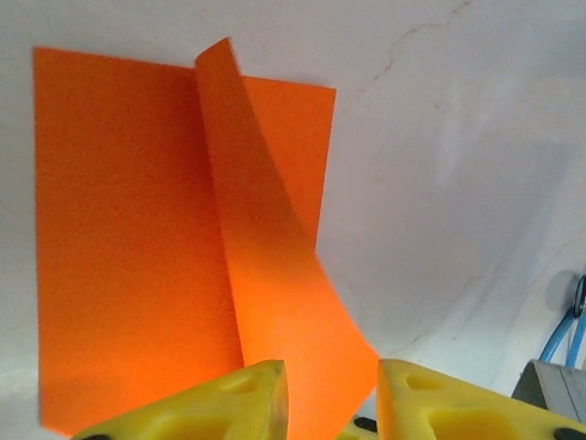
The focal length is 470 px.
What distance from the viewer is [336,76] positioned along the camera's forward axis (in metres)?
0.174

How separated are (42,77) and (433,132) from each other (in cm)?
17.0

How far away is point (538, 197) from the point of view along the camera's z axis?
0.341 m

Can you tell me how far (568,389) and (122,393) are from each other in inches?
6.00

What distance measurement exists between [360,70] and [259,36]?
49 mm

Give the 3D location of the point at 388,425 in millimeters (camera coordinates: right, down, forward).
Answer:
(16, 35, 79)

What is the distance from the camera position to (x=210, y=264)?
6.23 inches

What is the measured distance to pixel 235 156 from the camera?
0.138 meters

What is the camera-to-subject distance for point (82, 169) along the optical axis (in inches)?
4.91

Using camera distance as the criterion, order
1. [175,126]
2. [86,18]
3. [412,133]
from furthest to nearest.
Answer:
[412,133] → [175,126] → [86,18]

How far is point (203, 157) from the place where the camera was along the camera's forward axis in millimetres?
146

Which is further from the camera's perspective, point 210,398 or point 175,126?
point 175,126

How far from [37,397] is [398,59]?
174mm

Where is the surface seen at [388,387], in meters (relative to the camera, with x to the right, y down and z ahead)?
(0.016, 0.028, 0.078)

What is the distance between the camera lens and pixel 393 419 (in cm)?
7.3

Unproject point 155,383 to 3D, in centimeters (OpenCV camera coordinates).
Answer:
(-4.5, 5.3, 15.7)

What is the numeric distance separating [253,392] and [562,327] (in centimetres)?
48.3

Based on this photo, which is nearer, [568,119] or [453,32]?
[453,32]

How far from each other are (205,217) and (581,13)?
310 mm

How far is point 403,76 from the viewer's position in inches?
7.85

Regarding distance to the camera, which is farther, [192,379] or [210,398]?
[192,379]

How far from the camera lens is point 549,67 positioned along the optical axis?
11.63 inches

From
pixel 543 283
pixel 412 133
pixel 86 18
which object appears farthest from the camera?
pixel 543 283
